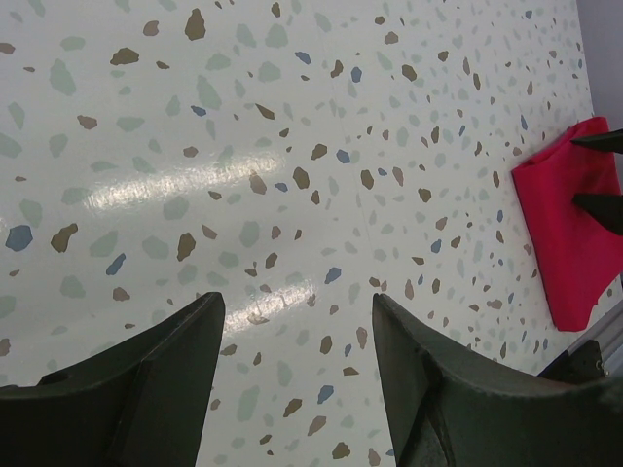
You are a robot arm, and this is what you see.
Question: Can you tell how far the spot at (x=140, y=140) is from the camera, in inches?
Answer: 10.1 inches

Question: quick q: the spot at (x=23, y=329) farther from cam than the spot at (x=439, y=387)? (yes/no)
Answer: yes

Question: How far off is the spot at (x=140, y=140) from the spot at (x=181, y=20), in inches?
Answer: 3.7 inches

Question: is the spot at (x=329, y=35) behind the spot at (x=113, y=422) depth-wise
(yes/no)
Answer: yes

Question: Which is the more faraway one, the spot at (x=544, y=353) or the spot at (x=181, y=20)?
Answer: the spot at (x=544, y=353)

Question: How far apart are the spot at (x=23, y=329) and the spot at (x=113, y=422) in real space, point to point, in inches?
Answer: 8.2 inches

